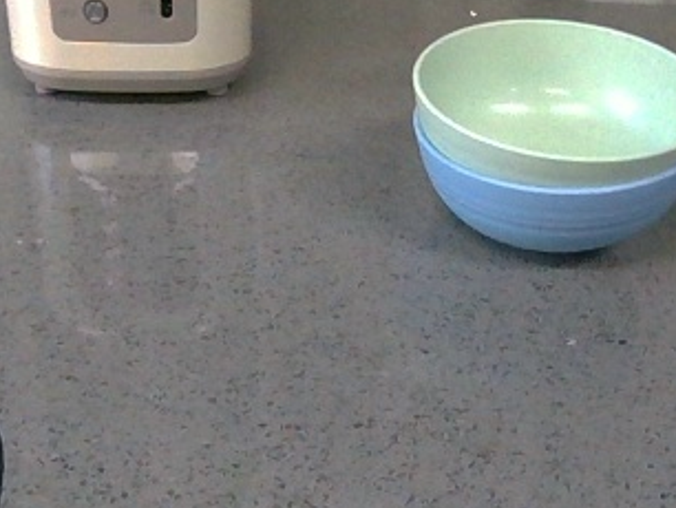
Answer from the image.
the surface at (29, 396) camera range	13 inches
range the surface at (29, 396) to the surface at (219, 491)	3 inches
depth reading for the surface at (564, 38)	19 inches
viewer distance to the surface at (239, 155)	20 inches
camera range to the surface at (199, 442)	12 inches
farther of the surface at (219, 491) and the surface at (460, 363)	the surface at (460, 363)
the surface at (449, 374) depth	14 inches
